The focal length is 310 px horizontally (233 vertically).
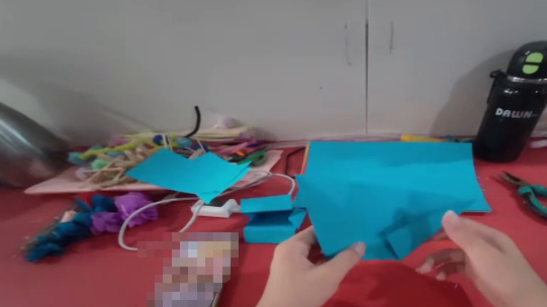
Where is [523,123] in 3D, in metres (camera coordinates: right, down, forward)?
(0.402, -0.074, 0.466)

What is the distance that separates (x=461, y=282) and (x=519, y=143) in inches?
14.64

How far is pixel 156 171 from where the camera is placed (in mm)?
573

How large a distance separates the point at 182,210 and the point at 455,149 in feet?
1.679

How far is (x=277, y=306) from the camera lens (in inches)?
9.17

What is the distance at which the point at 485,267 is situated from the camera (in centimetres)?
20.8

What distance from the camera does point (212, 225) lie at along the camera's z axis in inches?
18.29

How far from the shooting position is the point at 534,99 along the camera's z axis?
1.450 feet

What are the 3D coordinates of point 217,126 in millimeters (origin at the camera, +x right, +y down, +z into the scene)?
(-103, -64, 700)

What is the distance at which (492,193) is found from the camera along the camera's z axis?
425mm

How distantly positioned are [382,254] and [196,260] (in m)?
0.232

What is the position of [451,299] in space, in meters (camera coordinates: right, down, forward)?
(0.183, 0.199, 0.264)

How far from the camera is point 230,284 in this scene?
0.360 m

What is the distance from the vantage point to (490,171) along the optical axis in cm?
48.2

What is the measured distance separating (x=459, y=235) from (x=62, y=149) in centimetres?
77.7

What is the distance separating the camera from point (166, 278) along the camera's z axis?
367 mm
